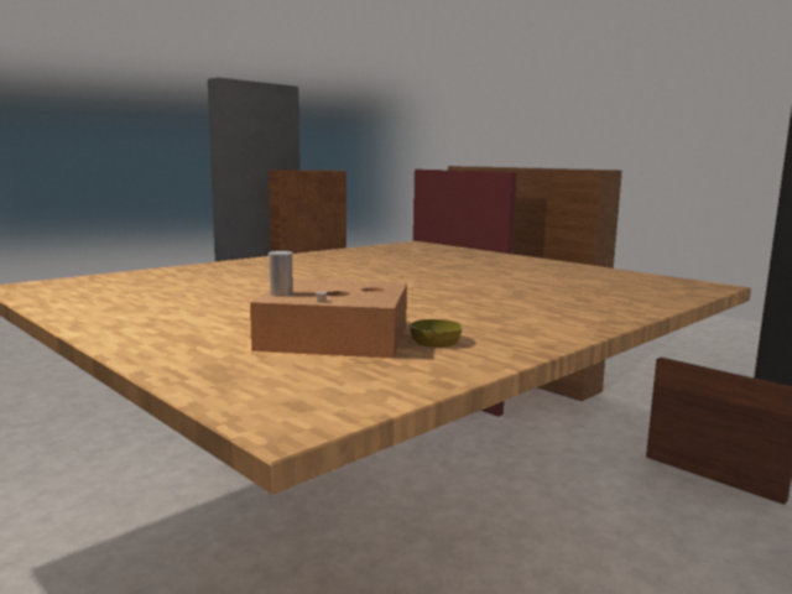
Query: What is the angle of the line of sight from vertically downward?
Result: roughly 78°
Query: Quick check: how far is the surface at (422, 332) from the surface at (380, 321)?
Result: roughly 8.0 centimetres
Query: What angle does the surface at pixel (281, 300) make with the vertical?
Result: roughly 83°
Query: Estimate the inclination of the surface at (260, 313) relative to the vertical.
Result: roughly 0°
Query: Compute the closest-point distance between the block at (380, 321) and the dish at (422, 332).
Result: roughly 1.3 centimetres
